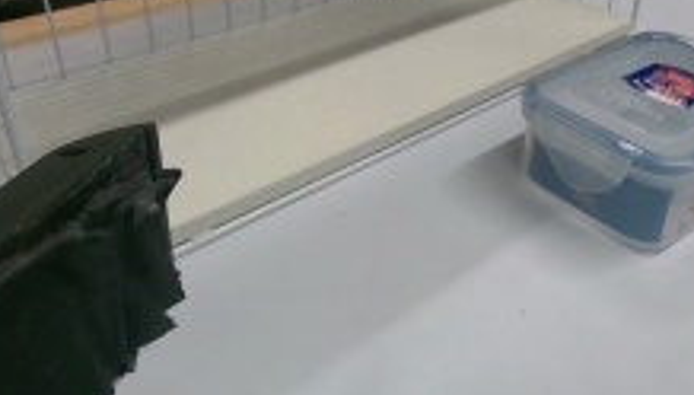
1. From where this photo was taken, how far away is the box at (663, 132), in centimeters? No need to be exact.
27cm
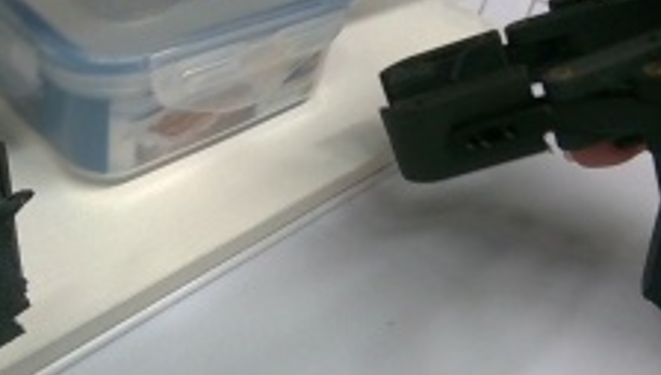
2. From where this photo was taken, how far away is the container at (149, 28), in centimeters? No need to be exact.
18cm
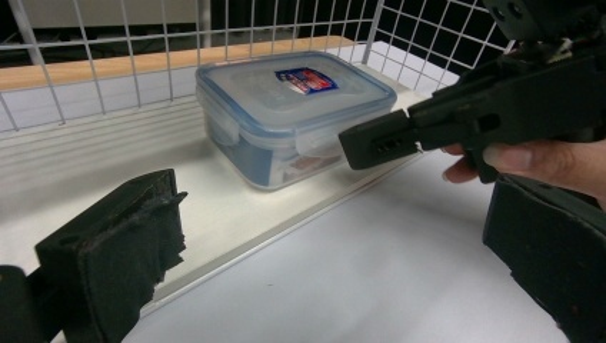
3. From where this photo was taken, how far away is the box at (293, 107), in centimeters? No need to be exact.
18cm
